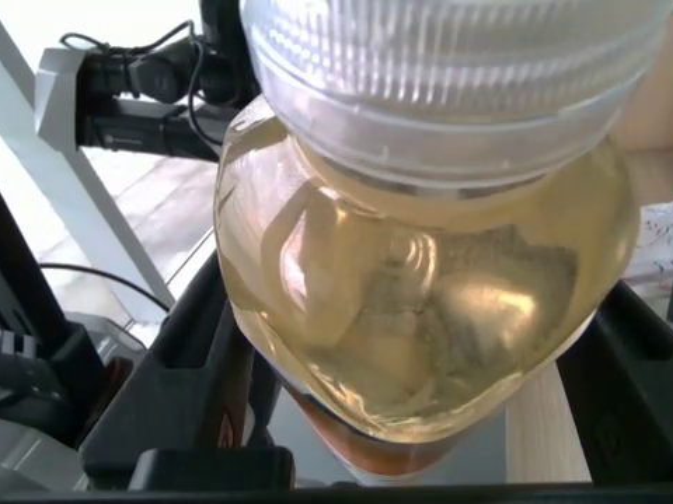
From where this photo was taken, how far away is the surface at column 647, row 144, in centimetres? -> 83.3 cm
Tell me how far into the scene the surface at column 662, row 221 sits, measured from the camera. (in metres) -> 0.569 m
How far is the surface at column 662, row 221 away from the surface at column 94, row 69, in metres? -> 0.745 m
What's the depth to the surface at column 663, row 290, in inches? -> 22.6 in
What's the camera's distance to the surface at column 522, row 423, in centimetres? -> 49.5 cm
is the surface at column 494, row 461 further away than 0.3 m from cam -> Yes
